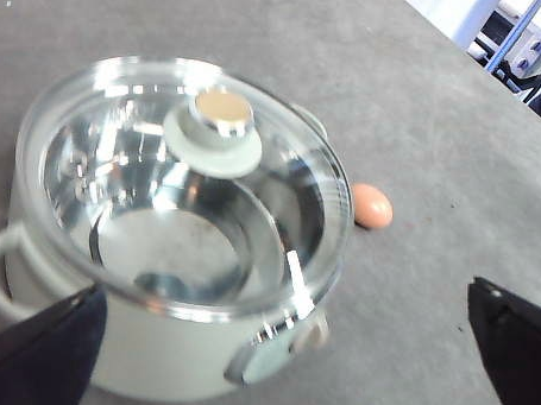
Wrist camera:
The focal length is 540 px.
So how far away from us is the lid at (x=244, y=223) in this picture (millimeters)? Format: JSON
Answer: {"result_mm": 498}
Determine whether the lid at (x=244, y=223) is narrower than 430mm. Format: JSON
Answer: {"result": true}
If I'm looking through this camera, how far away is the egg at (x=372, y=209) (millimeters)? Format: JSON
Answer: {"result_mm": 598}
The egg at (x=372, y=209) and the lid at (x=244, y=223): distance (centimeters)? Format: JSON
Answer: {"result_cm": 16.8}
